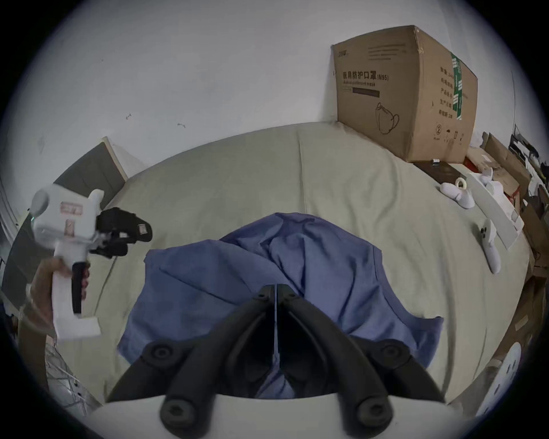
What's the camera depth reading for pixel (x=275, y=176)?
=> Approx. 16.4 inches
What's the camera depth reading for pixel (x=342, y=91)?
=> Approx. 25.7 inches
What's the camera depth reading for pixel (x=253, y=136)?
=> Approx. 29.3 inches
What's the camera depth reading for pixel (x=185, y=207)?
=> Approx. 15.3 inches
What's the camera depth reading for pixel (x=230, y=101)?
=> Approx. 27.8 inches
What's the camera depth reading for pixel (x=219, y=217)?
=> Approx. 13.2 inches
